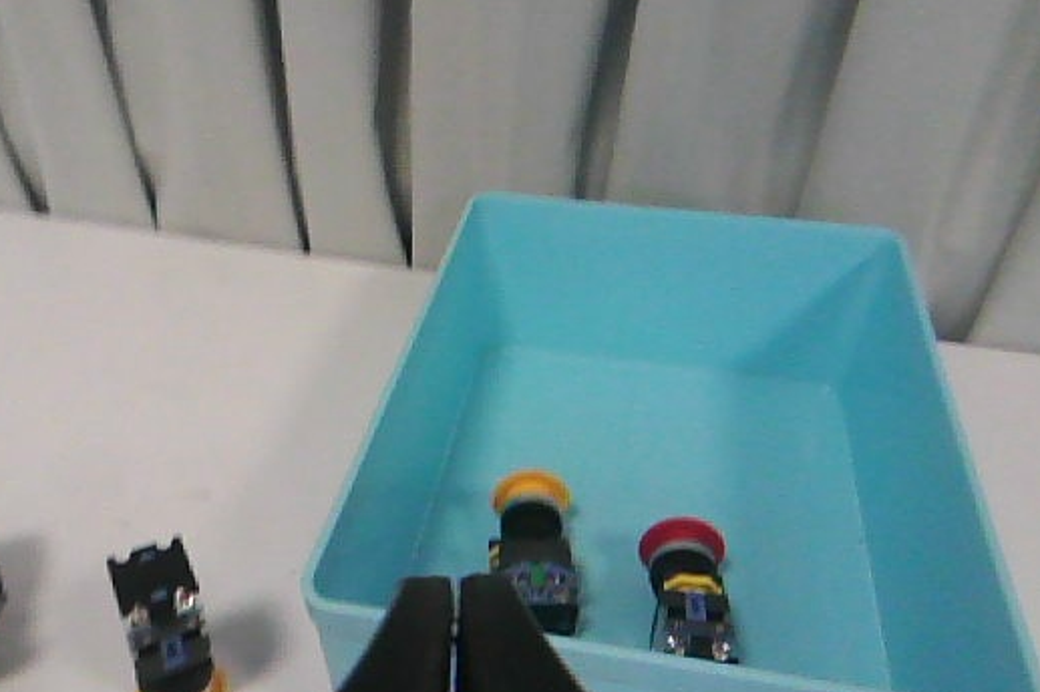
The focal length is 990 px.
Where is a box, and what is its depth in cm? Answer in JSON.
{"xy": [731, 371], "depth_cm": 59.4}
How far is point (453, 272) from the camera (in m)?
0.52
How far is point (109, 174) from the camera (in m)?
0.70
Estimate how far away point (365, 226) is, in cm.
68.2
